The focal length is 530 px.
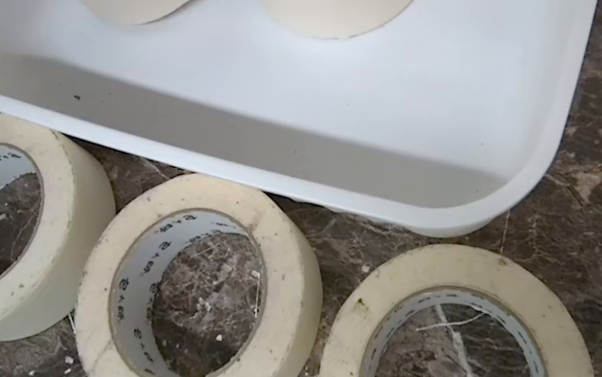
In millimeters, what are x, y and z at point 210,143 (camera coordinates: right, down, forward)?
(-51, -25, 327)

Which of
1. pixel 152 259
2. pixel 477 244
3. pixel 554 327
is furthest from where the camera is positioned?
pixel 152 259

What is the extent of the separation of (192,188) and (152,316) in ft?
0.244

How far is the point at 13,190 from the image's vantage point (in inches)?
14.15

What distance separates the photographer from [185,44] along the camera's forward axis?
0.358 meters

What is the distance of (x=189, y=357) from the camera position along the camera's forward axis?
0.290 m

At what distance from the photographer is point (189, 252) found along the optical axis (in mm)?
311

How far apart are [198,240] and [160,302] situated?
0.038m

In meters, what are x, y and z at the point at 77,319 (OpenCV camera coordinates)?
(-0.107, 0.060, 0.274)

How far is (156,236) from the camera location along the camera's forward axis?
286 millimetres

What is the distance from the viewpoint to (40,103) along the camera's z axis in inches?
14.18

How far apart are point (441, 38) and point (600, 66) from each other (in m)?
0.091

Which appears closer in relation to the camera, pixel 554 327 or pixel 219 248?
pixel 554 327

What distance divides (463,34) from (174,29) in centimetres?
18.7

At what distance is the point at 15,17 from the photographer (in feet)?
1.222

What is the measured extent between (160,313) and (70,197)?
7.5 centimetres

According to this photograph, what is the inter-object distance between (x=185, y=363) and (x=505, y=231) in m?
0.182

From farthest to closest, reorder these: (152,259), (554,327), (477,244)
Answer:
(152,259) > (477,244) > (554,327)

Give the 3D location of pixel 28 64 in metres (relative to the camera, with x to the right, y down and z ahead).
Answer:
(-0.174, -0.074, 0.376)

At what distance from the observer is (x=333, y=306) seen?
27.6cm

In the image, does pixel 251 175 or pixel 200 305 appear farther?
pixel 200 305

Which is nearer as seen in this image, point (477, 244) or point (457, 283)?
point (457, 283)

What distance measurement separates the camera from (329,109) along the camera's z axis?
1.027ft
